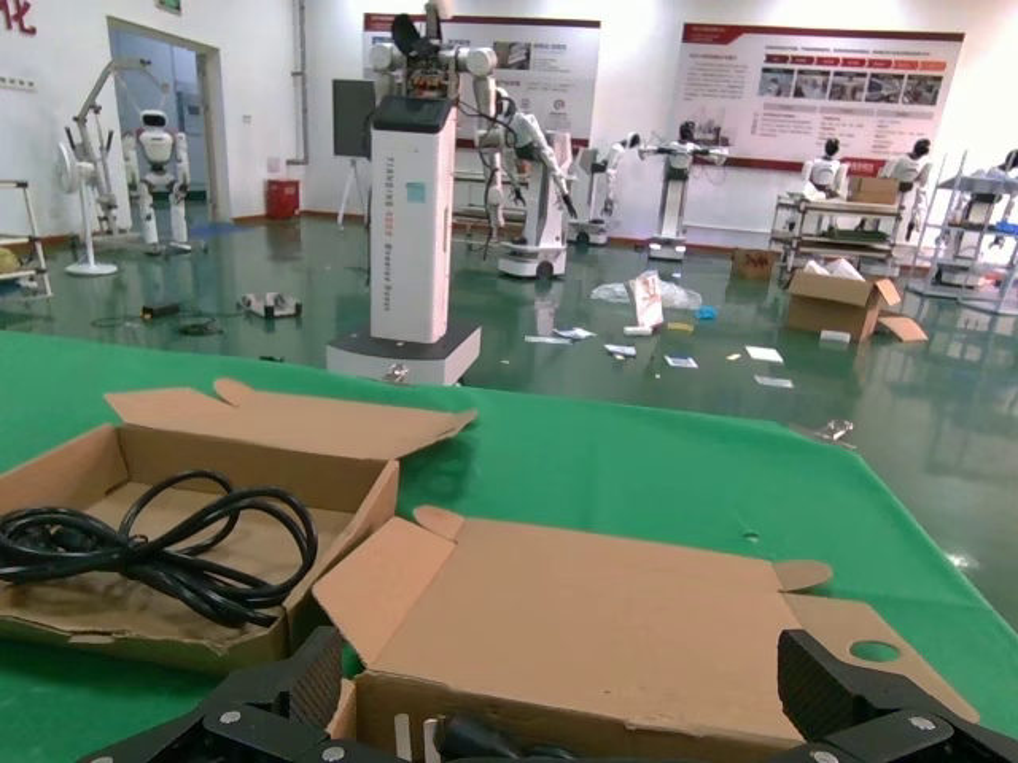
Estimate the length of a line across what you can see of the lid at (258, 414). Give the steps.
True size ~ 30.8 cm
Opposite edges: (109, 395), (443, 438)
Size in pixels = sqrt((443 - 109)**2 + (438 - 395)**2) = 337 px
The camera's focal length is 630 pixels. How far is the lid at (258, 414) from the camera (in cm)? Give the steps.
Depth = focal length * true size / size in pixels = 630 * 30.8 / 337 = 57.6 cm
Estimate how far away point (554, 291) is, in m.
5.19
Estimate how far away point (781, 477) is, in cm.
62.5
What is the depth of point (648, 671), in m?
0.32
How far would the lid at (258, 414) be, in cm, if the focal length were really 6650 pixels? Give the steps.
Depth = focal length * true size / size in pixels = 6650 * 30.8 / 337 = 607.8 cm
